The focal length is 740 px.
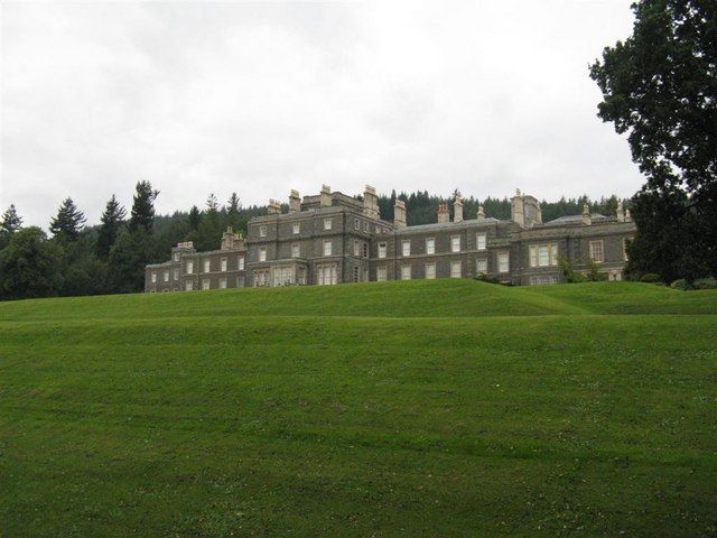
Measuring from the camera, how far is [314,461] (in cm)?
1919

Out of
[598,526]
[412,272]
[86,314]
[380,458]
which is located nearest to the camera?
[598,526]

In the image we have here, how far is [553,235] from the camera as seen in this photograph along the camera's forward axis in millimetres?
69250

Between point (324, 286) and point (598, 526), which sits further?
point (324, 286)

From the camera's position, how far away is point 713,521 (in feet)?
49.9

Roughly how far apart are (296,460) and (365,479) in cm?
224

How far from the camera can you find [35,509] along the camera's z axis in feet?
61.5

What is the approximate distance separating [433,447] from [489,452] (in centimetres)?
144

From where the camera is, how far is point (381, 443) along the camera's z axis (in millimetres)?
19625

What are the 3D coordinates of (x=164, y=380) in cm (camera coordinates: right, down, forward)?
(-701, 402, 2683)

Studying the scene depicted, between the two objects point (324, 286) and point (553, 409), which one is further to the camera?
point (324, 286)

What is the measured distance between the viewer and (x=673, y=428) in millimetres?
18703

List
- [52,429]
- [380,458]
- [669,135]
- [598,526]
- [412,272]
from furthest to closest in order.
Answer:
[412,272], [669,135], [52,429], [380,458], [598,526]

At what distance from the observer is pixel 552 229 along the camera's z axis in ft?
229

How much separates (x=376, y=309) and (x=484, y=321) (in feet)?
38.2

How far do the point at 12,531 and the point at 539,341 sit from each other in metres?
17.1

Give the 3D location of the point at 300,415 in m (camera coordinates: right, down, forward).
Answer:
(-1.70, 4.31, 21.94)

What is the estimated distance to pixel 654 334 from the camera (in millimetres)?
25359

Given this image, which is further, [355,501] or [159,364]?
[159,364]

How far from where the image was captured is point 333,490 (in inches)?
701

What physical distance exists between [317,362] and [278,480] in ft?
26.6

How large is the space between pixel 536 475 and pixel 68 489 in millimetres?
11997

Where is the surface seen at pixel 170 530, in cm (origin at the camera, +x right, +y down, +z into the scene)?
(-430, 600, 1705)
